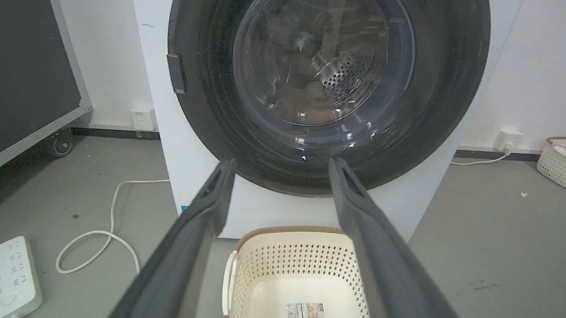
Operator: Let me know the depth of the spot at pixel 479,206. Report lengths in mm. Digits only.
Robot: 833
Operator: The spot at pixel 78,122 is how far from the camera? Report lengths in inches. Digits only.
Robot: 42.2
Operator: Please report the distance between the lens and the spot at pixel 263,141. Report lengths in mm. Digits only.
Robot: 458
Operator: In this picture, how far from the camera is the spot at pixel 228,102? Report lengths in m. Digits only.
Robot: 0.420
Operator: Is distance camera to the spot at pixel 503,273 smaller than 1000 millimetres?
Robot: Yes.
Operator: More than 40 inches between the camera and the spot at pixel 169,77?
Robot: No.
